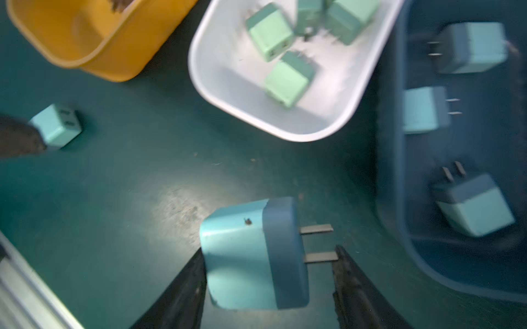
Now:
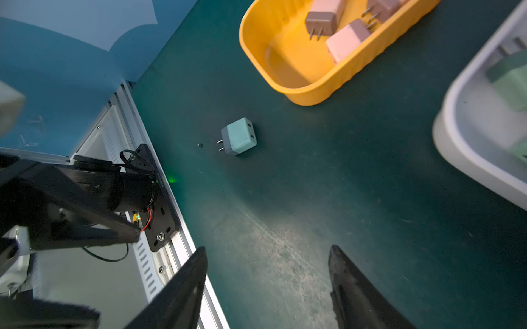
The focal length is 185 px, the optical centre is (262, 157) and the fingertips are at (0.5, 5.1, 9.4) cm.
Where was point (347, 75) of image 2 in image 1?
[154, 43]
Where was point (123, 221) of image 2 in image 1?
out of view
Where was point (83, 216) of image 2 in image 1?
out of view
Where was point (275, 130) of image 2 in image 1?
[101, 113]
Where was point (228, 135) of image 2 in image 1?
[38, 126]
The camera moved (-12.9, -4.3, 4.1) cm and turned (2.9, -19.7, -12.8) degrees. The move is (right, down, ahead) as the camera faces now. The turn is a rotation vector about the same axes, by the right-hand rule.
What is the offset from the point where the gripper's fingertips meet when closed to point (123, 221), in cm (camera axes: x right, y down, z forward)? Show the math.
In image 1: out of view, so can't triangulate
Depth by eye ~ 14.2 cm
Right of the camera ~ -10.7 cm
Down from the camera ~ 4.7 cm
From the fingertips = (right, down, depth) - fingertips = (-10.7, 4.7, 14.2) - (0.5, 5.1, 9.4) = (-11.2, -0.4, 4.8) cm
Is that point where the fingertips would close? no
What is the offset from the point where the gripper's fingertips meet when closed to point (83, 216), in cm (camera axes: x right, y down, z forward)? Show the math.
In image 1: out of view, so can't triangulate
Depth by eye ~ 13.3 cm
Right of the camera ~ -12.9 cm
Down from the camera ~ 4.0 cm
From the fingertips = (right, down, depth) - fingertips = (-12.9, 4.0, 13.3) - (0.5, 5.1, 9.4) = (-13.4, -1.1, 3.9) cm
Is that point where the fingertips would close? no
